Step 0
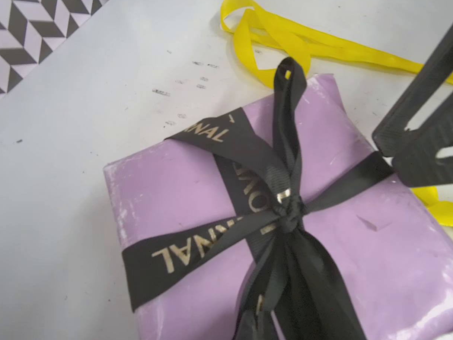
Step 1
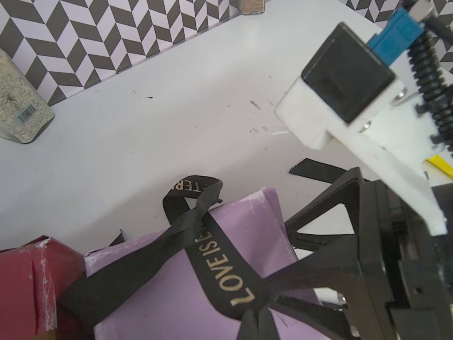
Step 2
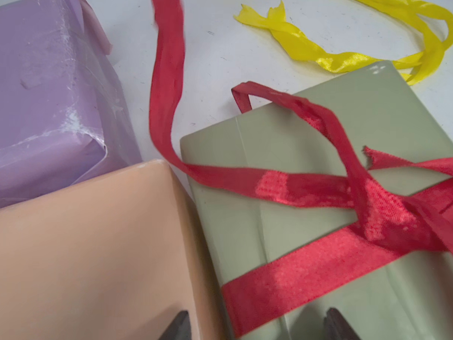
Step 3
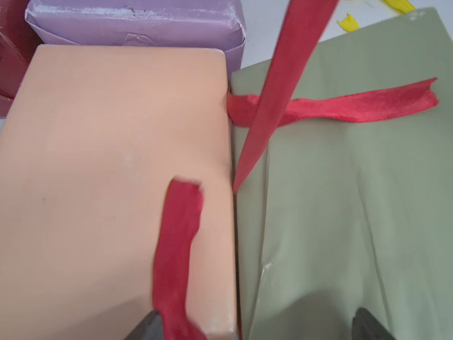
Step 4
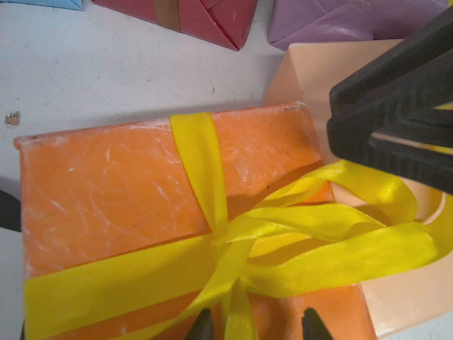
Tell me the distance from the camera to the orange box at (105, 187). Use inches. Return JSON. {"estimate_in": 4.3}
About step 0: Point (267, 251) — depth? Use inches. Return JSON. {"estimate_in": 4.2}
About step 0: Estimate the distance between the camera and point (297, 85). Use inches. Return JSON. {"estimate_in": 5.5}
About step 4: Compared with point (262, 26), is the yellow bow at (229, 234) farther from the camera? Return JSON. {"estimate": false}
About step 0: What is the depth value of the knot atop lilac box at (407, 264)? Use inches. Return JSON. {"estimate_in": 4.0}
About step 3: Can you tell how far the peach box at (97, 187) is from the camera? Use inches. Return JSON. {"estimate_in": 5.2}
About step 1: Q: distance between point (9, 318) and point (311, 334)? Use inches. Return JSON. {"estimate_in": 7.3}
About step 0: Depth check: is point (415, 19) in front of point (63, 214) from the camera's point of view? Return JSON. {"estimate": false}
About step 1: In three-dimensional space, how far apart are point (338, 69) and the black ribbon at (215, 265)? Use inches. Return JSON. {"estimate_in": 4.8}
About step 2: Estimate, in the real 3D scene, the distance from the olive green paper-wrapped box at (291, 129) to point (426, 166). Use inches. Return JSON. {"estimate_in": 2.4}
